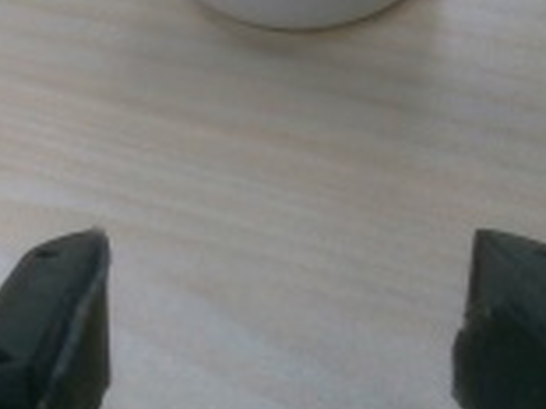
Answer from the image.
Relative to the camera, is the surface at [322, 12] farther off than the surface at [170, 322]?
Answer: Yes.
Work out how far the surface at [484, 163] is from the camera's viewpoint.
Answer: 16.4 cm.
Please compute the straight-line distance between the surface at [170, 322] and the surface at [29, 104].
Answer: 6.8 cm.
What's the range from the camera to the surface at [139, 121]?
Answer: 17.6 cm.
